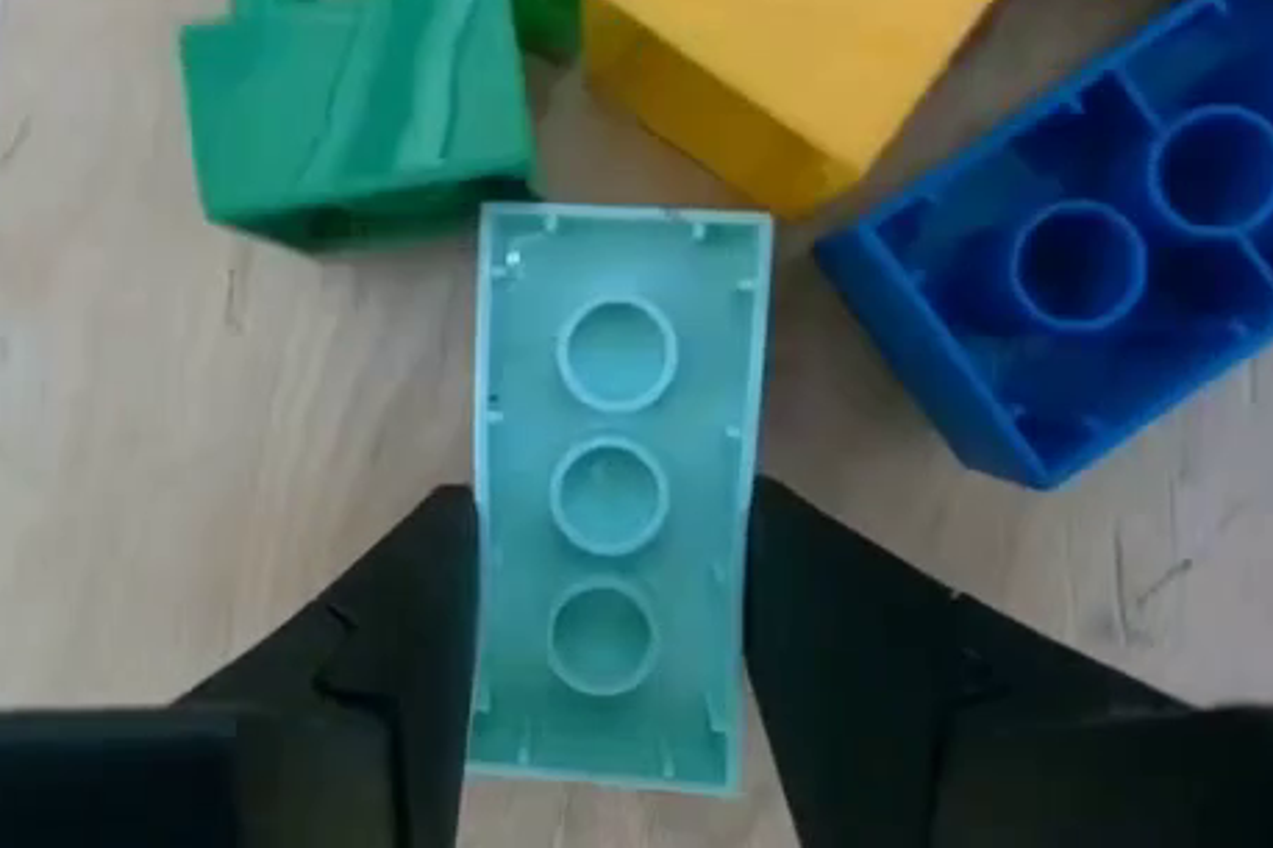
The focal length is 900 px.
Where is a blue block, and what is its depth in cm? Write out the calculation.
Position in the image: (623, 290)
Edges: (595, 779), (627, 210)
Size in the image = √((627 - 595)² + (779 - 210)²) = 570 px
Physical size ≈ 6.0 cm
Distance from the camera = focal length · physical size / size in the image = 900 · 6.0 / 570 = 9.5 cm
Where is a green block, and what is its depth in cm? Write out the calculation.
Position in the image: (357, 95)
Edges: (192, 124), (520, 78)
Size in the image = √((520 - 192)² + (124 - 78)²) = 331 px
Physical size ≈ 3.1 cm
Distance from the camera = focal length · physical size / size in the image = 900 · 3.1 / 331 = 8.4 cm
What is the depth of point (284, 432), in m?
0.116
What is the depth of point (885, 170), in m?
0.108
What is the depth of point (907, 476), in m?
0.110
